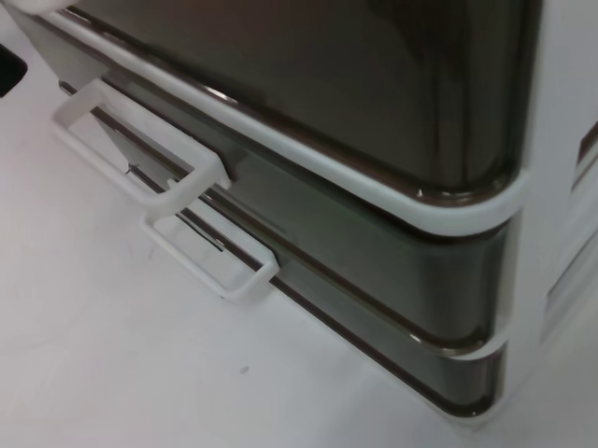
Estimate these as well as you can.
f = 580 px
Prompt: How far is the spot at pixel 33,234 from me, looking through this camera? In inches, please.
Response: Approx. 17.7 inches

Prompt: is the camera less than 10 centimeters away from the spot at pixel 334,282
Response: No

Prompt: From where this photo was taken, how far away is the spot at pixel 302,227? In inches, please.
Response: Approx. 9.5 inches

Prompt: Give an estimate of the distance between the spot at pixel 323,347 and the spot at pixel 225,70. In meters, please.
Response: Approx. 0.207 meters

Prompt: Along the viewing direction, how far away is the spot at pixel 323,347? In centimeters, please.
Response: Approx. 34.6 centimeters

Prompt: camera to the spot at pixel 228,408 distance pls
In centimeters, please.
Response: Approx. 34.2 centimeters

